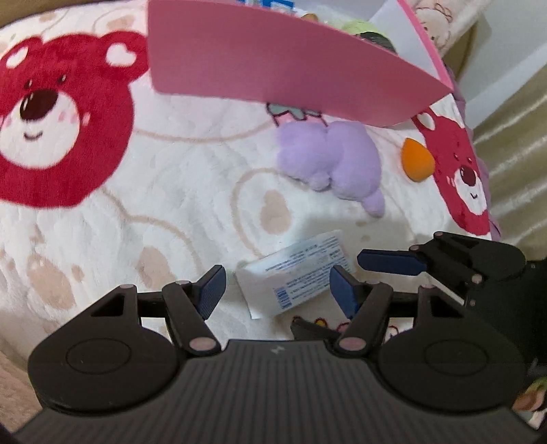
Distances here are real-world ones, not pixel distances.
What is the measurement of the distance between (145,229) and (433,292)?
183 millimetres

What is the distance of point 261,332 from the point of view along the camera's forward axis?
0.180m

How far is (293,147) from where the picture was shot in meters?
0.206

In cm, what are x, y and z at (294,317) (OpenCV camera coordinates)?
(1.5, 8.4, 19.3)

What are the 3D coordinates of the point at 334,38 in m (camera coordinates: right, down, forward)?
(0.043, -0.128, 0.152)

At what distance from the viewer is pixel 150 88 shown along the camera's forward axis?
20.0cm

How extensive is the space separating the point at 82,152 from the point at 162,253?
11.2cm

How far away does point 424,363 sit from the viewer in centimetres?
4.6

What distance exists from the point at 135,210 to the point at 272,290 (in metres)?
0.118

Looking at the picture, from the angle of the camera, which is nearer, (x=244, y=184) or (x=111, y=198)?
(x=111, y=198)

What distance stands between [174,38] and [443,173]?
36.2 cm

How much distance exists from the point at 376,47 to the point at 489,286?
18.6 centimetres

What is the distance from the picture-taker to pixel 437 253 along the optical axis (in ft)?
0.507

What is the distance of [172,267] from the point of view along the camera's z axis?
0.172 metres

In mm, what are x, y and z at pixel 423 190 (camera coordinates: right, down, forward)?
(186, -28, 283)

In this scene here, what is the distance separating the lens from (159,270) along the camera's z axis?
16.8 cm

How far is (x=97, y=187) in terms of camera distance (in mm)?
164

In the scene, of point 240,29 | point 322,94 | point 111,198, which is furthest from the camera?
point 322,94

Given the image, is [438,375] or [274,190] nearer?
[438,375]

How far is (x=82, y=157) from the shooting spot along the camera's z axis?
16.3 centimetres

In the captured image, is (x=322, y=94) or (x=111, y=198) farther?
(x=322, y=94)

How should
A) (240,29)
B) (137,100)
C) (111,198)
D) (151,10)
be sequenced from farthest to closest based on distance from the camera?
(137,100) → (111,198) → (240,29) → (151,10)

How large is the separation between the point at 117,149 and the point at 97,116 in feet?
0.145
